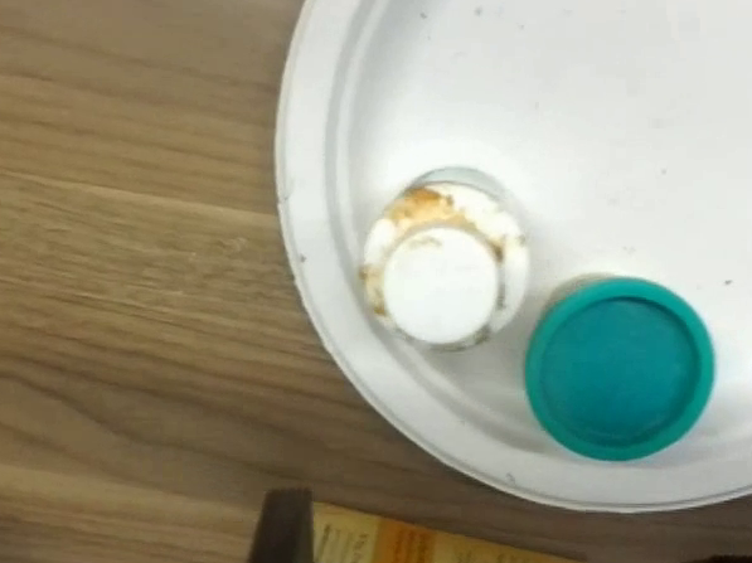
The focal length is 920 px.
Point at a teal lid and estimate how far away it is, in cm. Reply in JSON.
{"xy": [621, 368], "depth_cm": 25.7}
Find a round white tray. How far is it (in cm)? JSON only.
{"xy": [711, 88], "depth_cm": 27.7}
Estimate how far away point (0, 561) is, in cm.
35.3
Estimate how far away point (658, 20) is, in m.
0.272
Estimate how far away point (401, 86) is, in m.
0.284
